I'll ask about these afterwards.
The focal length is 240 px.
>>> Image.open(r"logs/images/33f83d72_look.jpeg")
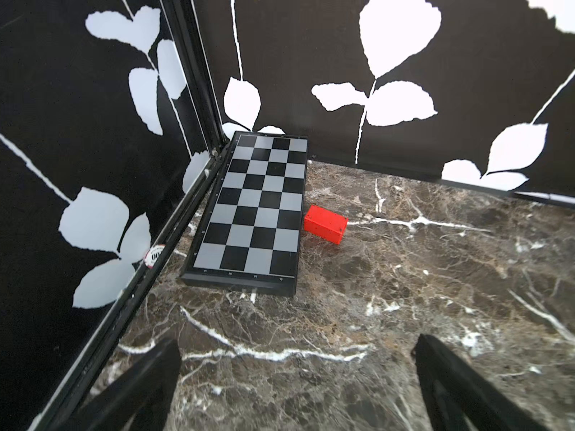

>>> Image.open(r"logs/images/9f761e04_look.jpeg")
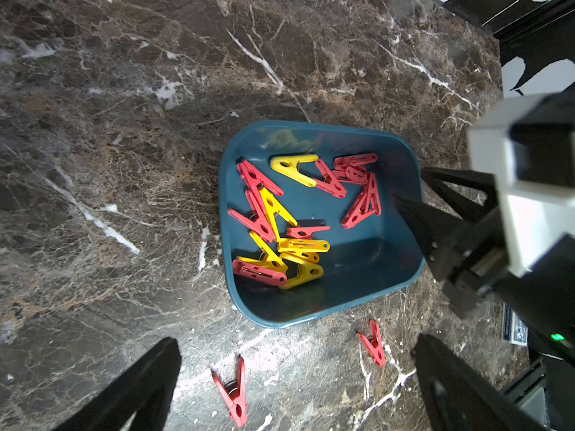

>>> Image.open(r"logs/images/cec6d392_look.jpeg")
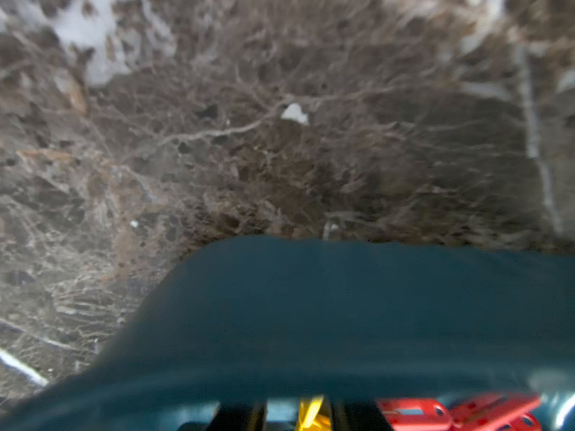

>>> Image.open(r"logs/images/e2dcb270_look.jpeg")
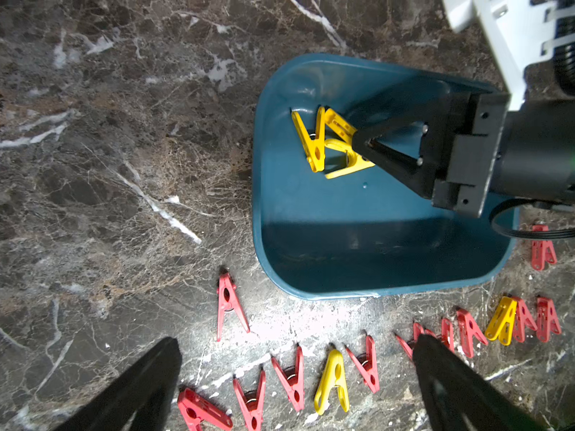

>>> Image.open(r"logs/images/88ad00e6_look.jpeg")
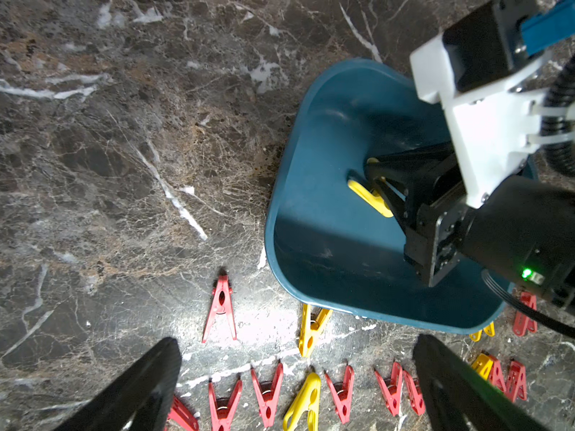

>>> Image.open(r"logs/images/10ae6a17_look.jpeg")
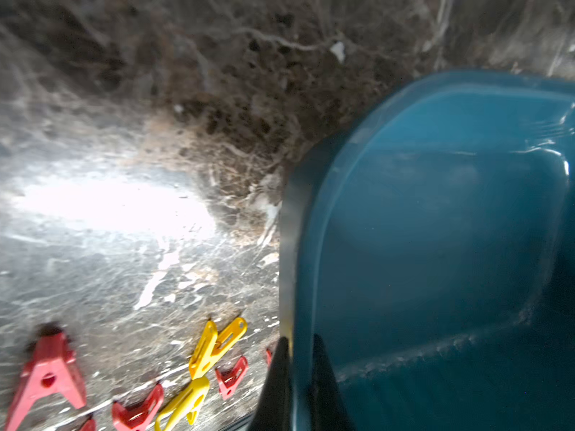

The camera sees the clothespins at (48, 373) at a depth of 11.7 centimetres.
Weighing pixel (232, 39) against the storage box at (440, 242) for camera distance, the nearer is pixel (232, 39).
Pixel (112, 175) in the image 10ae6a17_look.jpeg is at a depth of 8.7 centimetres.
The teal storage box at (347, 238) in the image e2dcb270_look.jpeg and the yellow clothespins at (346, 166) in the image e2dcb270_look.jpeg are 6.8 centimetres apart.
